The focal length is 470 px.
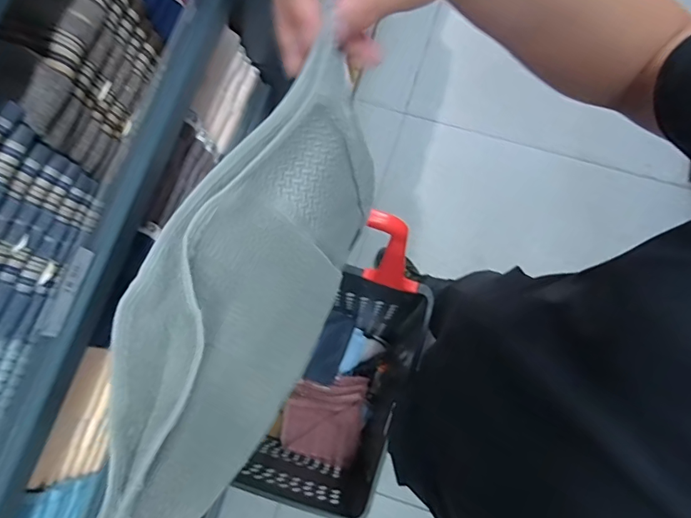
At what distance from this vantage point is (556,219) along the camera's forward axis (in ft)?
5.77

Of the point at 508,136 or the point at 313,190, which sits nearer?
the point at 313,190

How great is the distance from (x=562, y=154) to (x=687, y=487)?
69.71 inches

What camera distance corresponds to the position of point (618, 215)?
5.579 ft

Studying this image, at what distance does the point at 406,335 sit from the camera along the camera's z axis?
135.7cm

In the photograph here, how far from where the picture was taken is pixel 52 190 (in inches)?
18.82

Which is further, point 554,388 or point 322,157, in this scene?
point 554,388

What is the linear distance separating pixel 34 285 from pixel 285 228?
374mm

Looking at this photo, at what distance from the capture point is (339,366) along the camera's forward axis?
1.27 metres

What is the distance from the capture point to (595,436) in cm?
24.4

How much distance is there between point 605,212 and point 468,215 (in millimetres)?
501

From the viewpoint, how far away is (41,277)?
19.67 inches

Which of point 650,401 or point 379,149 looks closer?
point 650,401

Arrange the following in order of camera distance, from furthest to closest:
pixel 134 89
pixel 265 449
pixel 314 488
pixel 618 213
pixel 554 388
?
pixel 618 213
pixel 265 449
pixel 314 488
pixel 134 89
pixel 554 388

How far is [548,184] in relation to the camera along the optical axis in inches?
69.73

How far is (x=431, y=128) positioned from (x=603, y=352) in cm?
164.5

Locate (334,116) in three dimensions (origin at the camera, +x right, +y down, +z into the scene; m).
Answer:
(-0.005, -0.074, 0.242)

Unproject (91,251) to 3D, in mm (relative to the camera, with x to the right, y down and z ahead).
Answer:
(-293, -9, 546)

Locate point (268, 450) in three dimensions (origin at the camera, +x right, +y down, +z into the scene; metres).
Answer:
(-0.214, 0.537, 1.324)

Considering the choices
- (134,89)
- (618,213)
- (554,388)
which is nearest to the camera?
(554,388)

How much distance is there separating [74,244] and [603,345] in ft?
1.73

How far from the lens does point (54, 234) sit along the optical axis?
49.9 cm

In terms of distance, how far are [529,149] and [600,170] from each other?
0.863ft
